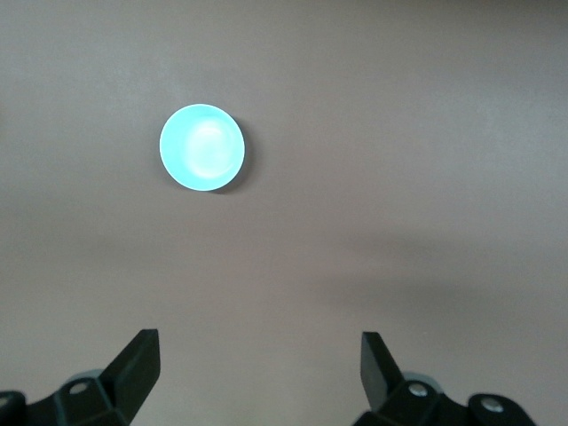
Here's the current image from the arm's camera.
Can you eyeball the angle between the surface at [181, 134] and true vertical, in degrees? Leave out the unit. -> 52
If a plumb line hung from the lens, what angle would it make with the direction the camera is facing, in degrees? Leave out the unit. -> 11
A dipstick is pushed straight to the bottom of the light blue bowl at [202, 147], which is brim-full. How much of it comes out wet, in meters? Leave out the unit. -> 0.027
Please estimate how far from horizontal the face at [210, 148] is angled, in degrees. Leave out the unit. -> 1
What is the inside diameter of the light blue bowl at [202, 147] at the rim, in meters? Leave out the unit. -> 0.113
